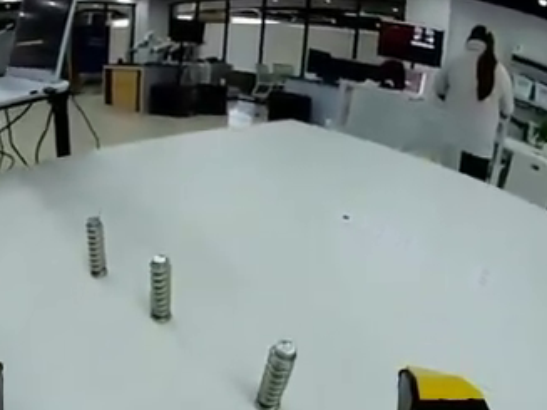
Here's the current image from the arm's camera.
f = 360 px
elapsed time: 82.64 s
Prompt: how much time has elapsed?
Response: the elapsed time is 82.64 s.

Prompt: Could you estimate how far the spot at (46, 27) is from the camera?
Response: about 0.494m

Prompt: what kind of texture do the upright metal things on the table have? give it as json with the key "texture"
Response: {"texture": "ridged, coil-like rings"}

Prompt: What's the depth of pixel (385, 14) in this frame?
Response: about 5.266m

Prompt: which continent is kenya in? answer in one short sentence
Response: kenya is in africa.

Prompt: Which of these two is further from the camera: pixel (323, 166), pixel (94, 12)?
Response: pixel (94, 12)

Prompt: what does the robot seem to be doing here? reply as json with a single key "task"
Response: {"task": "handling small metal pieces standing on a white table"}

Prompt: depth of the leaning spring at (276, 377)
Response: about 0.190m

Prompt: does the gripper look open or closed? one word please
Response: open

